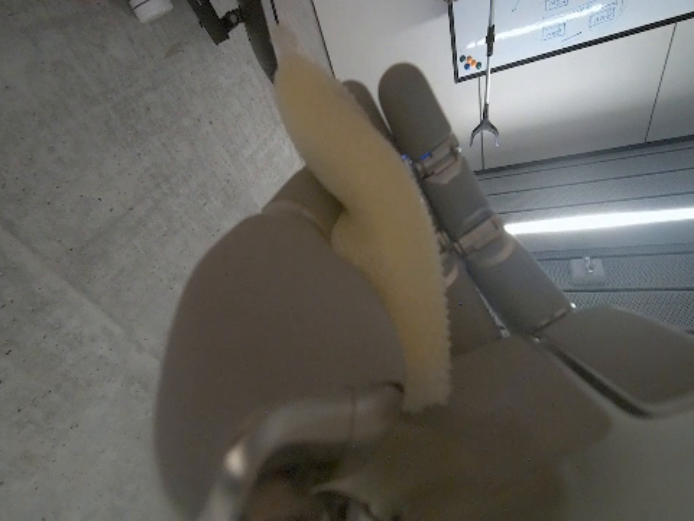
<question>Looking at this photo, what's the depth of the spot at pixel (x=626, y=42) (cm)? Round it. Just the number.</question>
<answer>174</answer>
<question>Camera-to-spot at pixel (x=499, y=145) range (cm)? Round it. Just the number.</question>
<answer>222</answer>
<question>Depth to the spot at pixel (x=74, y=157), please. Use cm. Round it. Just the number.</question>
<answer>80</answer>
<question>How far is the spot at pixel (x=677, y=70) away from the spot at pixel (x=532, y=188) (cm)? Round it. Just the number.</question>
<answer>81</answer>
